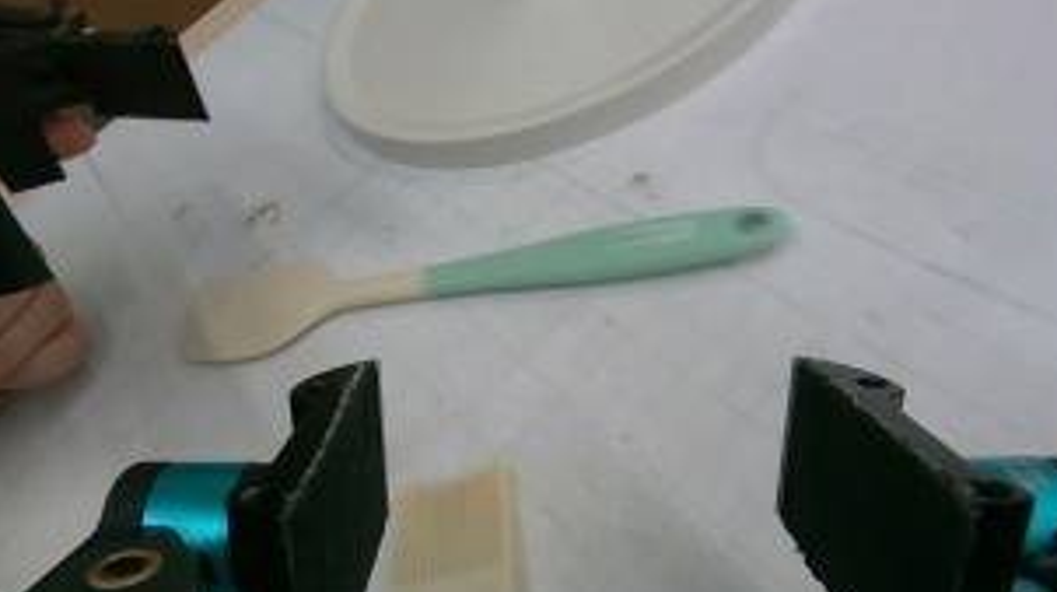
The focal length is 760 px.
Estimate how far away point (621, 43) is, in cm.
25.3
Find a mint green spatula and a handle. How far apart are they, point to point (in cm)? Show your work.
Mint green spatula: at (257, 310), depth ≈ 27.1 cm
Handle: at (649, 246), depth ≈ 20.7 cm
Gap across the image ≈ 12.8 cm
Depth gap = 27.1 − 20.7 = 6.4 cm
Distance = √(gap across the image² + depth gap²) = √(12.8² + 6.4²) = 14.3 cm
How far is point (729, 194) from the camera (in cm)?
21.3
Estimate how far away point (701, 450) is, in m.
0.175
